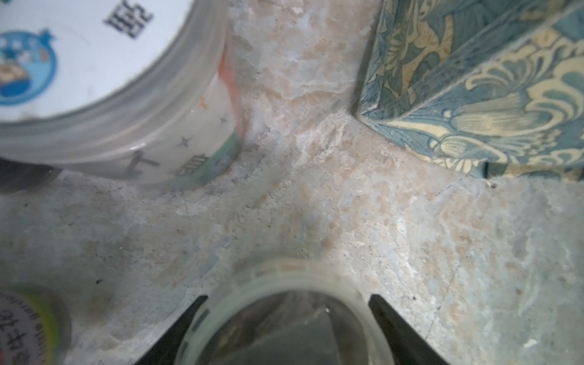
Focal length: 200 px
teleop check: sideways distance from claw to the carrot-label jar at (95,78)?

Left by 1.6 in

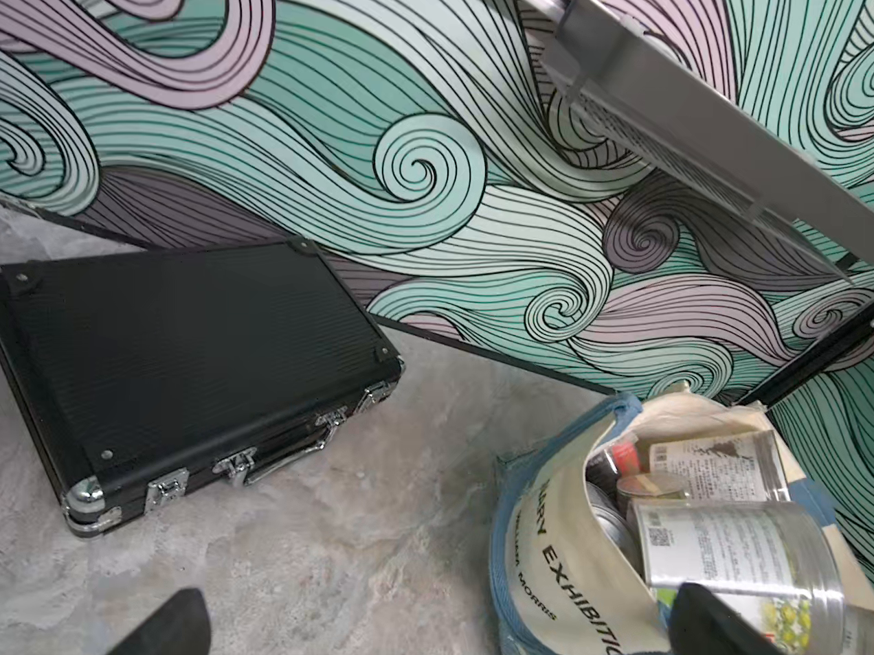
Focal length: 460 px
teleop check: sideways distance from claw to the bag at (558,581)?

Right by 3.1 in

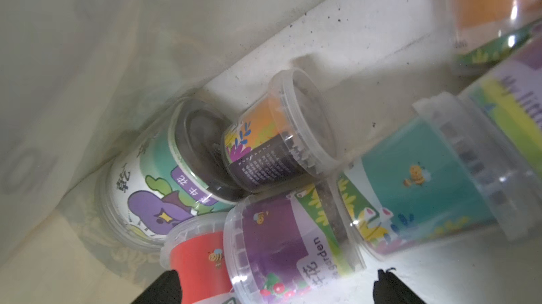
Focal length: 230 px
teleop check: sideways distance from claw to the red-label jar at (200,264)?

Left by 1.7 in

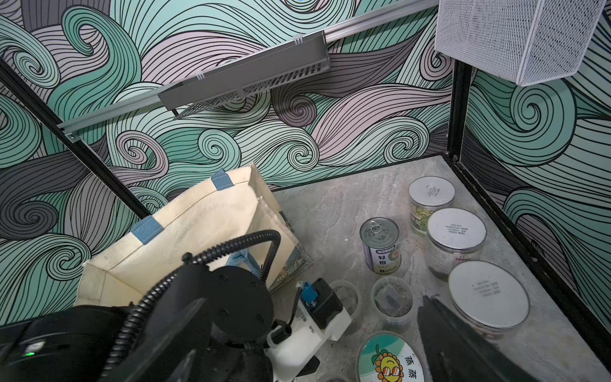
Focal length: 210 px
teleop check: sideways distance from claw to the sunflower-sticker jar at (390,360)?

Right by 4.0 in

